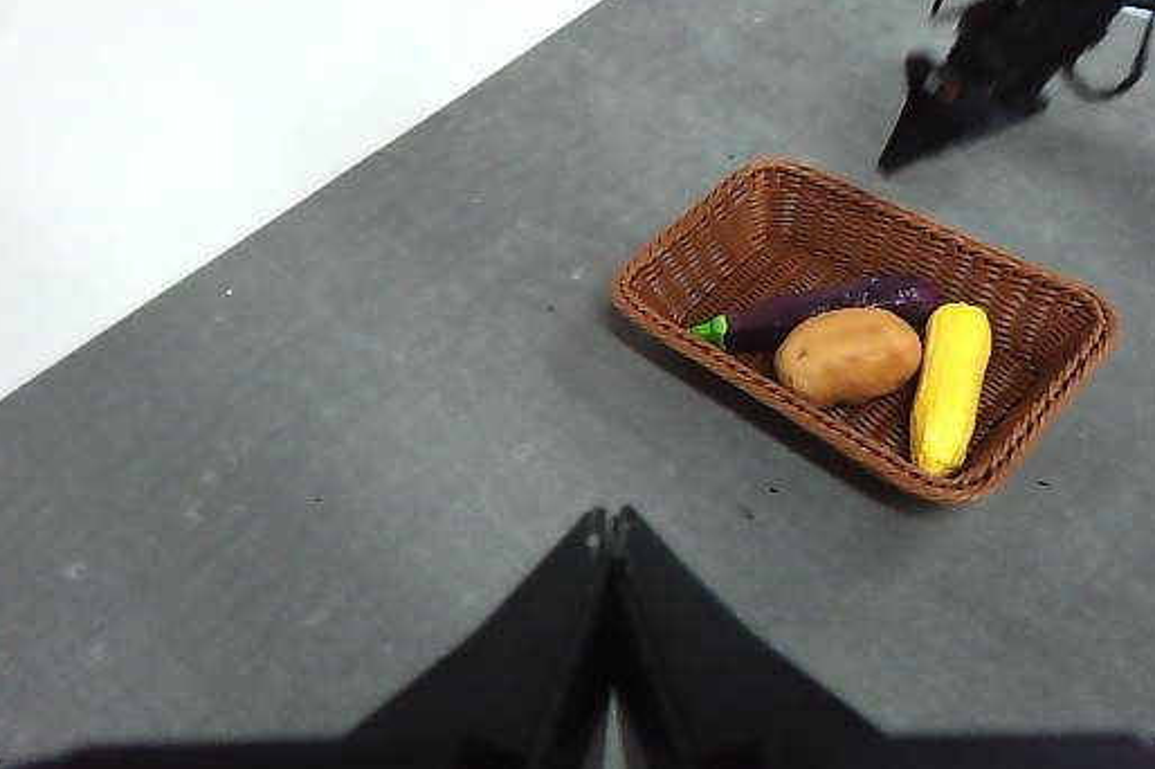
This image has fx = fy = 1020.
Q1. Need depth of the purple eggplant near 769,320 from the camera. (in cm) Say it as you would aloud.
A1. Seventy-one centimetres.

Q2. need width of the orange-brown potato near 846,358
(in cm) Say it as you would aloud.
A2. Six centimetres.

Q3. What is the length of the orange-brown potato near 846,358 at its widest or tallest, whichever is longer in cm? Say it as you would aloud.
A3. Nine centimetres.

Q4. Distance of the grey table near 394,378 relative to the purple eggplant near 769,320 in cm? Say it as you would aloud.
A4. Twenty-eight centimetres.

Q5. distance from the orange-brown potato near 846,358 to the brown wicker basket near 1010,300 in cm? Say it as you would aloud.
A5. Thirteen centimetres.

